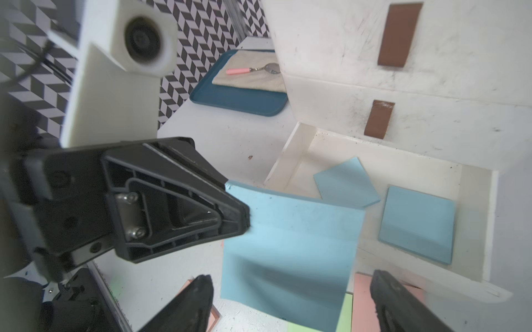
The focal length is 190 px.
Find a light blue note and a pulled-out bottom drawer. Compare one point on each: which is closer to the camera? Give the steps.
Light blue note: at (289, 262), depth ≈ 11.0 cm
Pulled-out bottom drawer: at (316, 149), depth ≈ 33.9 cm
Depths: 11.0 < 33.9
Closer: light blue note
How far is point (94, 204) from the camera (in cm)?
10.4
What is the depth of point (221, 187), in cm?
11.2
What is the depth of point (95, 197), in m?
0.103
